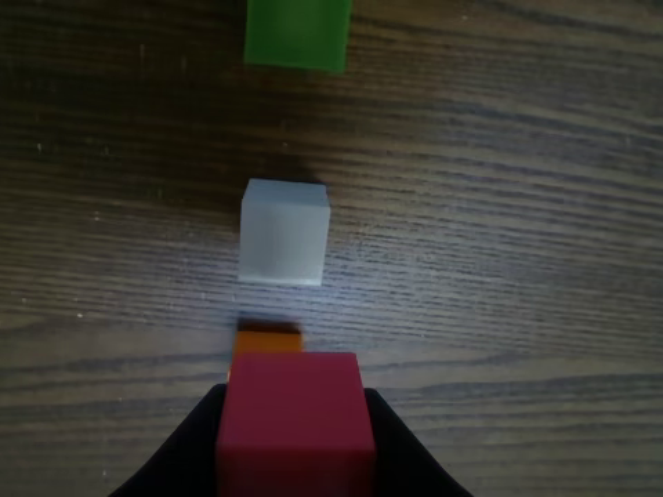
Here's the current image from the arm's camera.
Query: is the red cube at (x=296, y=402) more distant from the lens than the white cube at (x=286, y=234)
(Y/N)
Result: N
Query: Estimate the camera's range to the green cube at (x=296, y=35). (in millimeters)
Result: The depth is 112 millimeters.
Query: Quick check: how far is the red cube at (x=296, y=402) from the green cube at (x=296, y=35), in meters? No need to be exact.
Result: They're about 0.09 meters apart.
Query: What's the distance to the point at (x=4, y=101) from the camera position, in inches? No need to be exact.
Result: Close to 5 inches.
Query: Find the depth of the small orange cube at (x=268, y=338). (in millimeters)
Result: Roughly 173 millimeters from the viewpoint.
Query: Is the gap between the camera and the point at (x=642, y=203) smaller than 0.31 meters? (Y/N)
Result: Y
